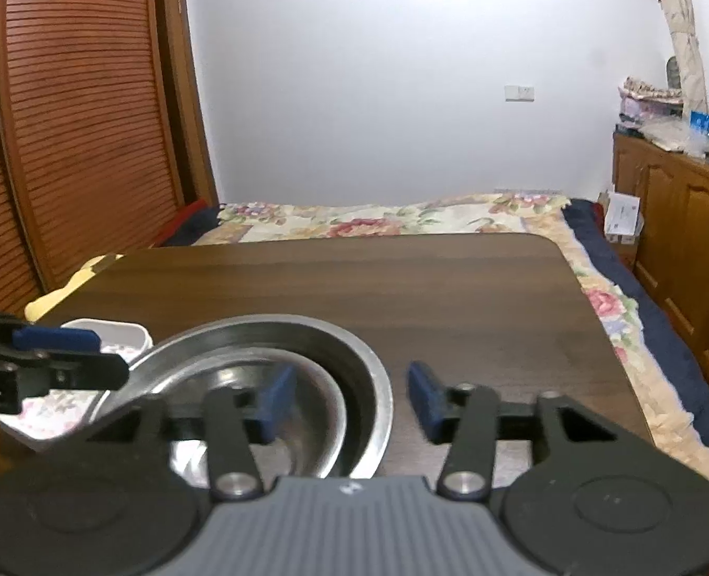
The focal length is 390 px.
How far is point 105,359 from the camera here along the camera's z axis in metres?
0.18

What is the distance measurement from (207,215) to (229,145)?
3.644 feet

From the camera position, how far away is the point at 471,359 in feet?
0.90

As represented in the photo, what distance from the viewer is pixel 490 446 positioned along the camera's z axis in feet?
0.22

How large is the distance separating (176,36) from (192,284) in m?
2.28

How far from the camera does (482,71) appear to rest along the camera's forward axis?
180.3cm

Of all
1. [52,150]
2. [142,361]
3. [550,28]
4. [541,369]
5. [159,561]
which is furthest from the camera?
[550,28]

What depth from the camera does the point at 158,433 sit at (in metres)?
0.07

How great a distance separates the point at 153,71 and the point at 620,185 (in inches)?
92.95

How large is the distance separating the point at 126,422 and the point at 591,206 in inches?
60.38

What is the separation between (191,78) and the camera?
208.2cm

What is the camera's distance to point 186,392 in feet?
0.69

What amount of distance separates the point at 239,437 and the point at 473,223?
4.280 ft

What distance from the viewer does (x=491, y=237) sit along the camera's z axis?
1.521 ft

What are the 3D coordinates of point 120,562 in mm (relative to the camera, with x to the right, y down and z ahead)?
(-29, 35, 33)

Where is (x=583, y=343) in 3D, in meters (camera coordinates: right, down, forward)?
(0.180, 0.044, 0.265)

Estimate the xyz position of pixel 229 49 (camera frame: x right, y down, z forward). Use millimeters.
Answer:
(-790, -1498, 2020)

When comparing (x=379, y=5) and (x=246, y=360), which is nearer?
(x=246, y=360)

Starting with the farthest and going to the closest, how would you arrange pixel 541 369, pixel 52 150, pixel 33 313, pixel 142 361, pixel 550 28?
pixel 550 28 > pixel 52 150 > pixel 33 313 > pixel 541 369 > pixel 142 361

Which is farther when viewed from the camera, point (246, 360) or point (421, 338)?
point (421, 338)

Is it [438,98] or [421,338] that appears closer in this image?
[421,338]

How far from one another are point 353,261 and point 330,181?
1967 millimetres

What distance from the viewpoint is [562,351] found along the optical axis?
264 mm
